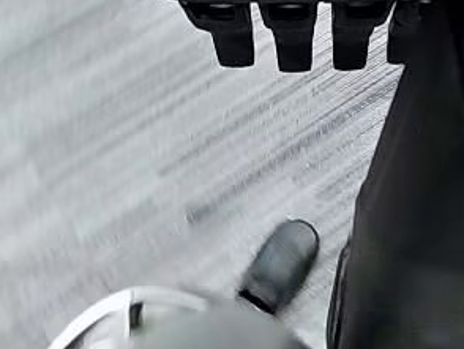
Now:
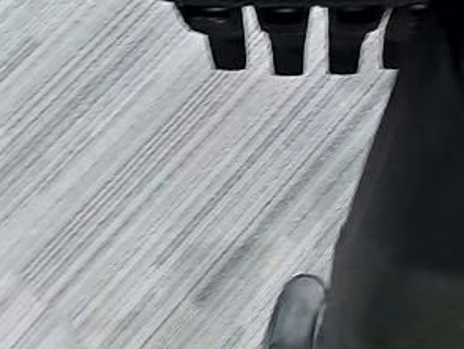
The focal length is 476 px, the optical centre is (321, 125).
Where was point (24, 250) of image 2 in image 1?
[35, 129]
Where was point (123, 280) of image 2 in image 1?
[124, 181]
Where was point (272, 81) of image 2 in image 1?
hidden
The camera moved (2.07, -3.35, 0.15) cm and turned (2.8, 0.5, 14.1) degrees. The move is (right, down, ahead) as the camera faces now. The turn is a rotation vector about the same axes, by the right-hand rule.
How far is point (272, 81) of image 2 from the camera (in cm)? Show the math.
Match in image 1: hidden, so can't triangulate
Estimated depth: about 64.9 cm
